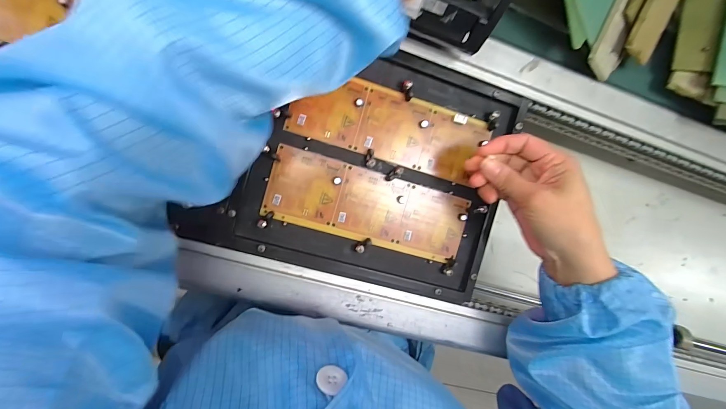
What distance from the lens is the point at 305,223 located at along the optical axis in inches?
13.14

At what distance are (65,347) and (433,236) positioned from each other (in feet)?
0.985

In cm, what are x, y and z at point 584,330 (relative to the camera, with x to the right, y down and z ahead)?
(17.3, 9.9, 25.6)

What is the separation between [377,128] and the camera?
33.9 centimetres

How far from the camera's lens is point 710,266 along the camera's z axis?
0.519 meters

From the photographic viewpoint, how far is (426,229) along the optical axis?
0.357 meters

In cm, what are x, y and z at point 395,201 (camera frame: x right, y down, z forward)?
(3.4, -0.3, 34.6)

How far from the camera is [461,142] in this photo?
0.349 metres

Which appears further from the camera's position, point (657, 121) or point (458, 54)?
point (657, 121)

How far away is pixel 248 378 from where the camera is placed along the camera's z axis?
0.206 meters

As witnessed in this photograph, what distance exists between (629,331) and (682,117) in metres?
0.288

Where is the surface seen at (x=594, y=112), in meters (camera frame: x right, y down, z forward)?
(0.264, -0.105, 0.373)

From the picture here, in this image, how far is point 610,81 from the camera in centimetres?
36.3

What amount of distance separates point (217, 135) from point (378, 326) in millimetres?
257

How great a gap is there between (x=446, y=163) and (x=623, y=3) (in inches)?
9.04

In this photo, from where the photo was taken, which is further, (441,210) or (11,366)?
(441,210)

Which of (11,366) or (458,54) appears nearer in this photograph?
(11,366)

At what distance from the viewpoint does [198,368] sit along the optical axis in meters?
0.203

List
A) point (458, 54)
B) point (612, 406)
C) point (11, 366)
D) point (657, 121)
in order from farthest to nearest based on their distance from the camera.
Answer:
point (657, 121) > point (458, 54) > point (612, 406) > point (11, 366)

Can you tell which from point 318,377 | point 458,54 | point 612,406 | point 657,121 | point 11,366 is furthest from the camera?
point 657,121

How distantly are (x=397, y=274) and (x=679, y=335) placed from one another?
1.538 feet

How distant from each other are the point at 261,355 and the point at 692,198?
641 mm

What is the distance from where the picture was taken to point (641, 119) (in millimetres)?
382
